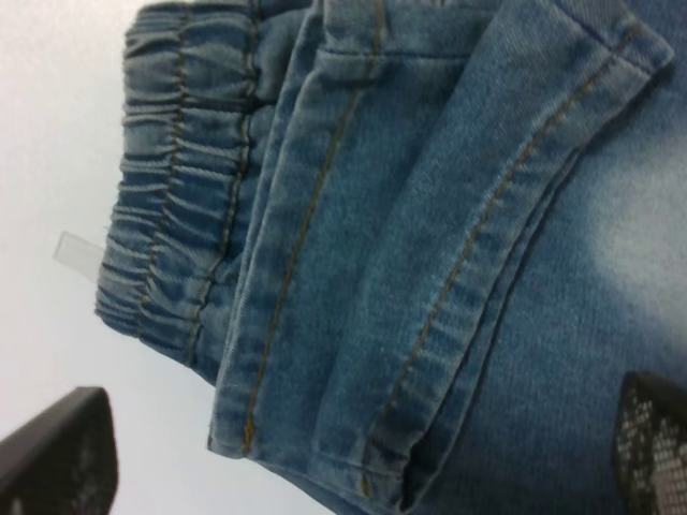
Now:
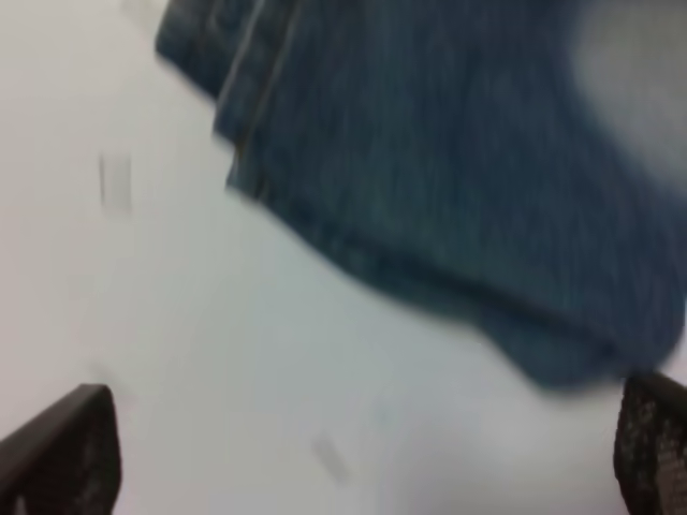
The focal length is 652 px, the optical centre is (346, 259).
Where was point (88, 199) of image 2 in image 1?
hidden
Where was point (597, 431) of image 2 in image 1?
out of view
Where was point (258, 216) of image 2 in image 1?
[252, 463]
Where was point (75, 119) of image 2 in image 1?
[34, 395]
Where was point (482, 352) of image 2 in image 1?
out of view
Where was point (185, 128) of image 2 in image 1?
[153, 385]
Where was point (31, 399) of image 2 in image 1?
out of view
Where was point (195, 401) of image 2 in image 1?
out of view
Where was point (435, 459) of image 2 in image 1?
out of view
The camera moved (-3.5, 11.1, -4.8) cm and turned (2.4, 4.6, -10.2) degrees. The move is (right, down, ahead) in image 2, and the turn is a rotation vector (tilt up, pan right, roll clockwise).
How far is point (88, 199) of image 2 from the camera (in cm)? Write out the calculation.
In image 1: hidden, so can't triangulate
Estimated depth ≈ 32.5 cm
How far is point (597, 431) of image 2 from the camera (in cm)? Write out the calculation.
In image 1: out of view, so can't triangulate
Estimated depth ≈ 34.0 cm
